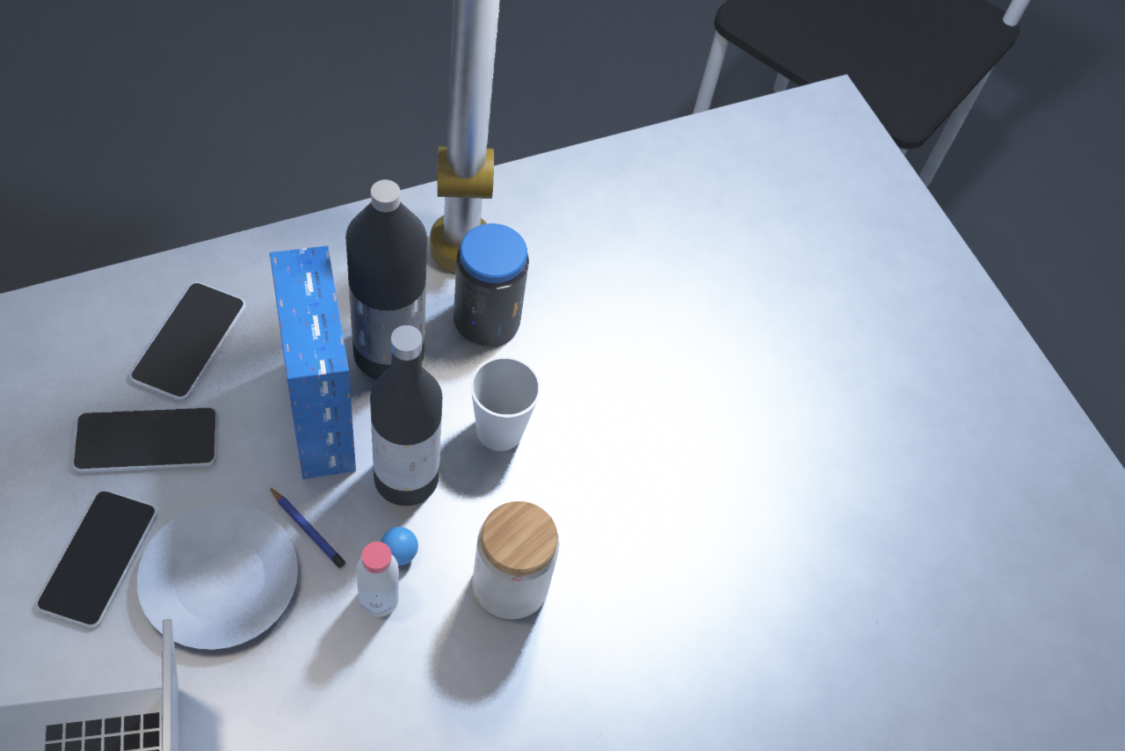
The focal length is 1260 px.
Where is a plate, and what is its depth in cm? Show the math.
Pixel: (217, 575)
Opposite edges: (137, 575), (296, 575)
Apparent span = 296 - 137 = 159 px
Actual span ≈ 17.0 cm
Depth = focal length × actual span / apparent span = 1260 × 17.0 / 159 = 134.7 cm
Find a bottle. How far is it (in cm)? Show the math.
Pixel: (406, 424)
Opposite edges: (371, 415), (441, 415)
Apparent span = 441 - 371 = 70 px
Actual span ≈ 7.3 cm
Depth = focal length × actual span / apparent span = 1260 × 7.3 / 70 = 131.4 cm
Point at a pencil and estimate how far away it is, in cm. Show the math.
Pixel: (308, 528)
Opposite edges: (267, 485), (342, 565)
Apparent span = √((342 - 267)² + (565 - 485)²) = 110 px
Actual span ≈ 13.1 cm
Depth = focal length × actual span / apparent span = 1260 × 13.1 / 110 = 150.1 cm
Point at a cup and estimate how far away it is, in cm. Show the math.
Pixel: (505, 397)
Opposite edges: (501, 356), (514, 446)
Apparent span = √((514 - 501)² + (446 - 356)²) = 91 px
Actual span ≈ 10.9 cm
Depth = focal length × actual span / apparent span = 1260 × 10.9 / 91 = 150.9 cm
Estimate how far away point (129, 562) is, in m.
1.39
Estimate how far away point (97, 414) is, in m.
1.47
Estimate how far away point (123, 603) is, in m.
1.37
